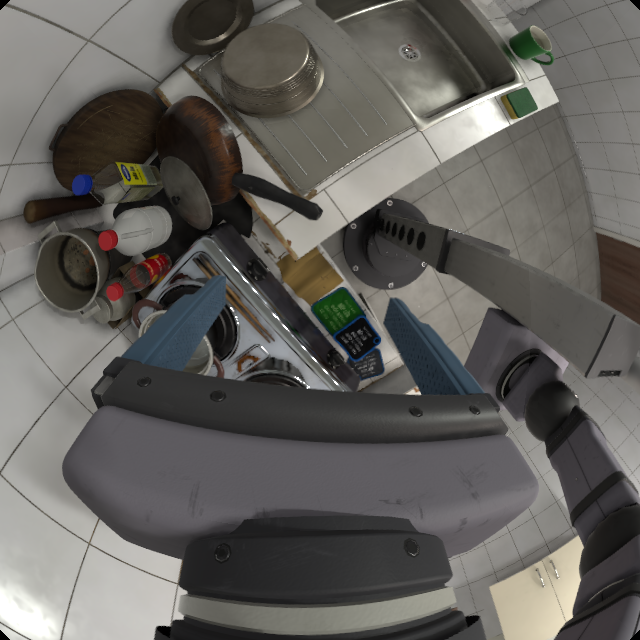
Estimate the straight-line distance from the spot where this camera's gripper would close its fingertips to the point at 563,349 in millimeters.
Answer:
342

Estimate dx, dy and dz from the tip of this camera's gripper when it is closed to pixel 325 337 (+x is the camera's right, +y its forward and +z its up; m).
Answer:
(0.025, 0.516, -0.063)

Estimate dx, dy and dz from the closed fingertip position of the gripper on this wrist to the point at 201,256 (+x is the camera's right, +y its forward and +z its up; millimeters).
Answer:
(-249, 328, 123)

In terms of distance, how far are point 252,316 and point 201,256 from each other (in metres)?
0.18

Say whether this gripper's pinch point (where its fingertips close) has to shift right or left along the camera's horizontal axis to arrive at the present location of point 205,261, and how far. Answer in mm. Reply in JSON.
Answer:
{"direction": "left", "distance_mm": 240}

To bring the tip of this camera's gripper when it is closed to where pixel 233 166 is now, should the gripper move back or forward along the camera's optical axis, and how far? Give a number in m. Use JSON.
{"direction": "forward", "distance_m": 0.197}

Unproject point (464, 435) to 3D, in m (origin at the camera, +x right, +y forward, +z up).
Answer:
(0.044, 0.068, -0.035)

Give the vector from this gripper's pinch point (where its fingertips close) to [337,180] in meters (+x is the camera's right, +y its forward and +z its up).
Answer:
(0.044, 0.274, 0.260)

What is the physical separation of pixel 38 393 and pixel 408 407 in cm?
63.5

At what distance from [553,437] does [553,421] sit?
0.03m

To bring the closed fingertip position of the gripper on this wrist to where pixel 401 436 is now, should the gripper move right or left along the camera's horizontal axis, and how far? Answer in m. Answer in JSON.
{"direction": "right", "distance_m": 0.032}

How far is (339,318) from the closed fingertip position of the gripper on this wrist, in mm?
519

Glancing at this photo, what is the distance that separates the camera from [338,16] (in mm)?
377

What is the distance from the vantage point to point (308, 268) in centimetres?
66.3

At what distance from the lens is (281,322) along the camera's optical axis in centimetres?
62.5

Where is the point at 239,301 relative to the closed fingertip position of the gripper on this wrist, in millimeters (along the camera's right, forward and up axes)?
(-172, 380, 26)

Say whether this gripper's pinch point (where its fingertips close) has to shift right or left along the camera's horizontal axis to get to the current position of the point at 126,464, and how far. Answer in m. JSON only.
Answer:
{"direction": "left", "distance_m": 0.032}

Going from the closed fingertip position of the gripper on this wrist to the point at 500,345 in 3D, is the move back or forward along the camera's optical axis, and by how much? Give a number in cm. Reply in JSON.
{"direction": "forward", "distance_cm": 17.5}

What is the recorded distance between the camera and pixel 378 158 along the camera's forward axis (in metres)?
0.46

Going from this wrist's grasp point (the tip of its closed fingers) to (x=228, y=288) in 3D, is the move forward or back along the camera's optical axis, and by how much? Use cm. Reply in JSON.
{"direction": "forward", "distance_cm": 36.5}
